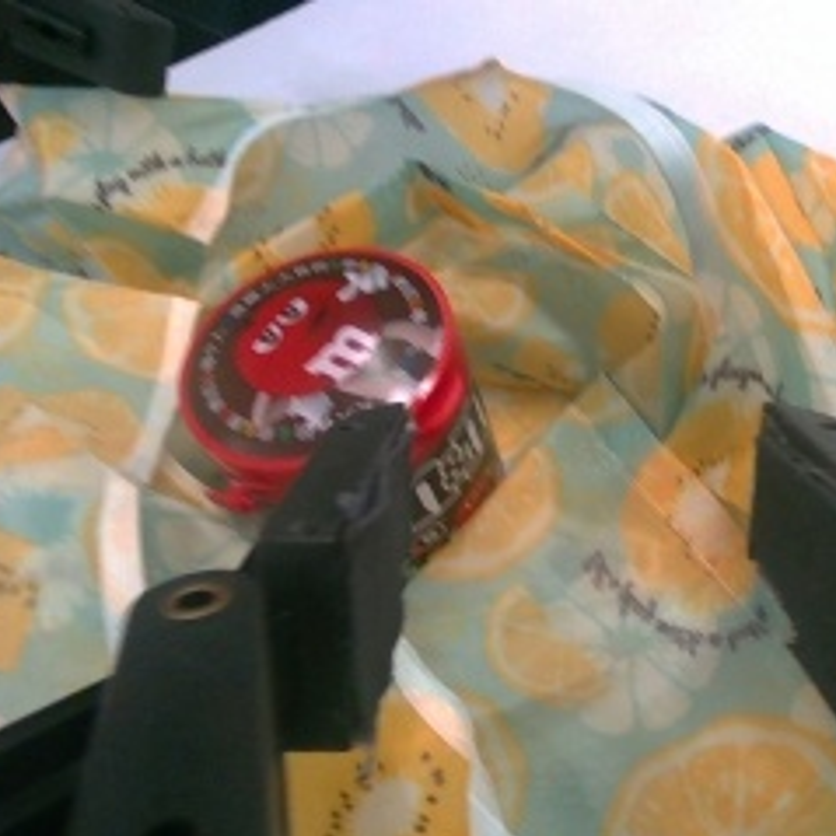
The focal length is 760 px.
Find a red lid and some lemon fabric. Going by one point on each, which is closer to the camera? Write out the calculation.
Red lid: pixel (327, 341), depth ~ 16.8 cm
Lemon fabric: pixel (694, 274), depth ~ 19.5 cm
Comparison: 16.8 < 19.5
Answer: red lid
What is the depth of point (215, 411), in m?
0.164
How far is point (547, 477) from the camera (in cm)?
20.7
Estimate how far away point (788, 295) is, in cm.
17.5
